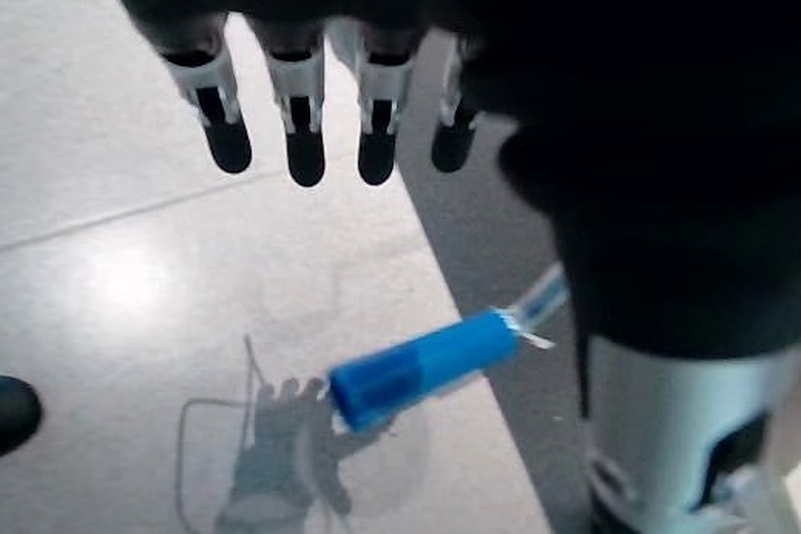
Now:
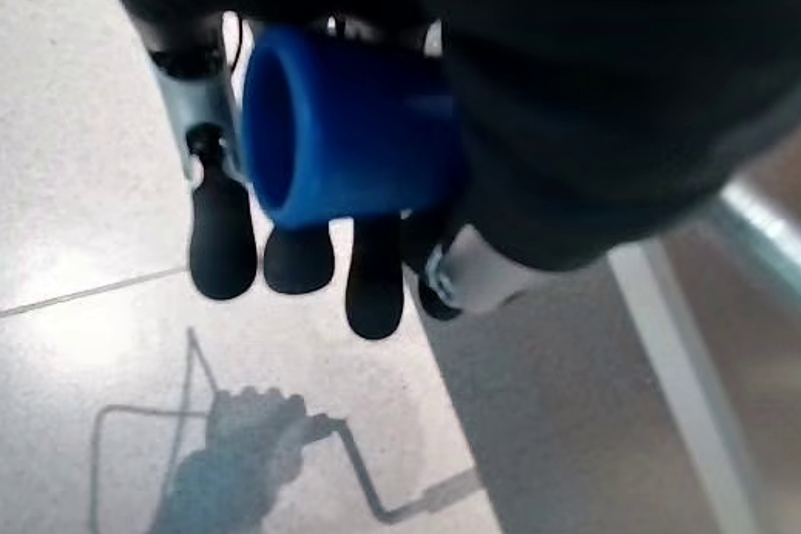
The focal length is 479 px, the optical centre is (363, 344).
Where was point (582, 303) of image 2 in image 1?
hidden
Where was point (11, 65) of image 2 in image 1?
[61, 24]
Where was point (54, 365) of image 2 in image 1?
[117, 269]
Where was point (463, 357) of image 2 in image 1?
[464, 264]
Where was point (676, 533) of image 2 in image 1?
hidden
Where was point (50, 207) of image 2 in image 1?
[102, 142]
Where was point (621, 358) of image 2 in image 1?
hidden
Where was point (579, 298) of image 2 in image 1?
hidden
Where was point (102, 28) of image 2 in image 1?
out of view
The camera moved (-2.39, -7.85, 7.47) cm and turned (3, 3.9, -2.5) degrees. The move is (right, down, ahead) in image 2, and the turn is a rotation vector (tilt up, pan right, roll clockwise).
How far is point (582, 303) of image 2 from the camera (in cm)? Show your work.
Same point in image 1: hidden, so can't triangulate
Estimated depth ≈ 63.8 cm
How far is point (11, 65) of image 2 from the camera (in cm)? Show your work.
Same point in image 1: (61, 24)
Lens distortion: small
Corrected for the turn = (61, 24) rotated by (-3, -3.9, 2.5) degrees = (39, 32)
Disparity in y = 32 - 65 = -33 px
Pixels from centre = 32 - 344 = -312 px
Depth = (focal length × move down - pixels from centre × move ahead) / disparity = (479 × (-7.85) - (-312) × 7.47) / (-33) = (-3760.15 - (-2330.64)) / (-33) = -1429.51 / (-33) = 43.3 cm
